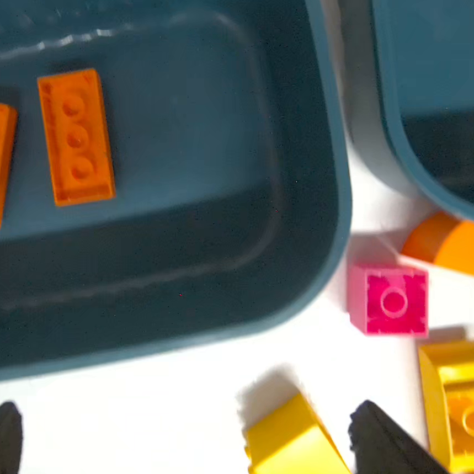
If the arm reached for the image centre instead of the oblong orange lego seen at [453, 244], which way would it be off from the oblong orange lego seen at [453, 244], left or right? Left.
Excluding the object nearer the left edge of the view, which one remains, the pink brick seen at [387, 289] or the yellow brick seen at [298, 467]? The pink brick.
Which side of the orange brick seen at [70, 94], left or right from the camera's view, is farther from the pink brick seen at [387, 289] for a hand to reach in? Left.
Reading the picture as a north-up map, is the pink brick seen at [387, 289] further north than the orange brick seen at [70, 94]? No.
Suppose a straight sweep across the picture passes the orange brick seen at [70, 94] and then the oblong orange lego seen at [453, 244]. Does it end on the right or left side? Right.
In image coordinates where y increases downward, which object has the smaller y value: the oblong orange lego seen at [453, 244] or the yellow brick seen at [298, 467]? The oblong orange lego.
